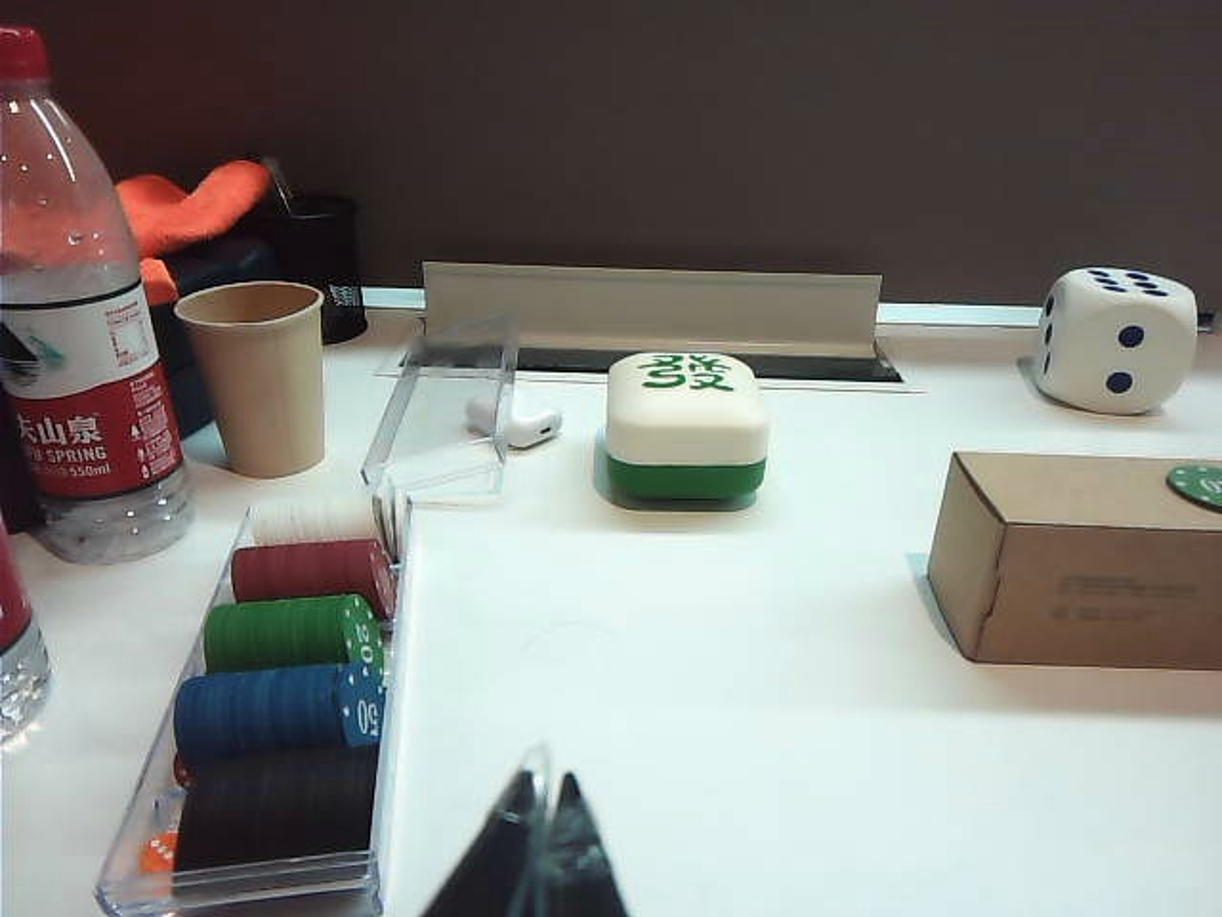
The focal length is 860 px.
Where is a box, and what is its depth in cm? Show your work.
Location: (1066, 558)
Edge pixels: (1073, 663), (1079, 456)
Span in the image = sqrt((1079 - 1073)^2 + (663 - 456)^2) = 207 px
Physical span: about 8.9 cm
Distance = focal length * physical span / span in the image = 860 * 8.9 / 207 = 37.0 cm
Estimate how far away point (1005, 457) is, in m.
0.39
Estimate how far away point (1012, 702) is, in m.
0.34
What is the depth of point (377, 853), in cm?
24.5
